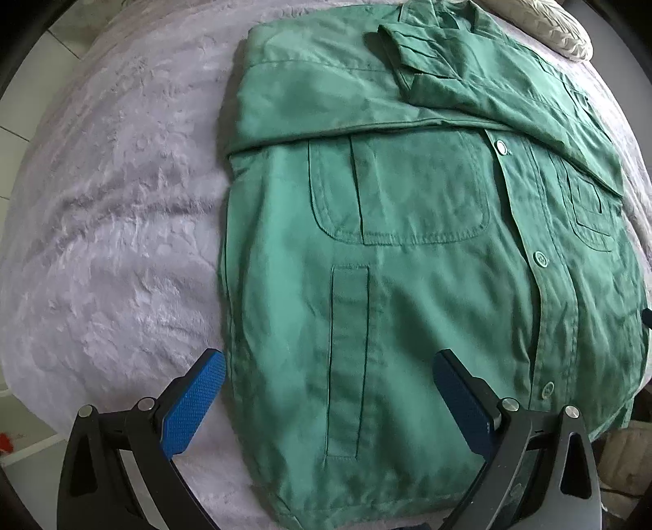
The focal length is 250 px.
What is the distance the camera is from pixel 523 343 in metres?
0.154

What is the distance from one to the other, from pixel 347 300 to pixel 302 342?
0.135 feet

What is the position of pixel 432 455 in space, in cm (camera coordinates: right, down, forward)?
(8.3, 13.8, 14.8)

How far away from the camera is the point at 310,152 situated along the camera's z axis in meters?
0.175

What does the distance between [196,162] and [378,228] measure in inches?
6.39

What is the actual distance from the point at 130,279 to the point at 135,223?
0.051m

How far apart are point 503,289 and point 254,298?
0.184 metres

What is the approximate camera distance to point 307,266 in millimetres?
167

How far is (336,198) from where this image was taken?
170mm

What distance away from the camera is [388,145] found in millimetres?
174

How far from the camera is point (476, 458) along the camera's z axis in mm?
141

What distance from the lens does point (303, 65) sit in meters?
0.173

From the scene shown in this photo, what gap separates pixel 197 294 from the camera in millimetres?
171

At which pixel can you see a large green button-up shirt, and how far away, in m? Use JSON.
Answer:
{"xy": [407, 285], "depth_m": 0.165}

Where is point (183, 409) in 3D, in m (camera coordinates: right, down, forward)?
(-0.049, 0.044, 0.067)

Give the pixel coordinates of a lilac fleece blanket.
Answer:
(102,244)
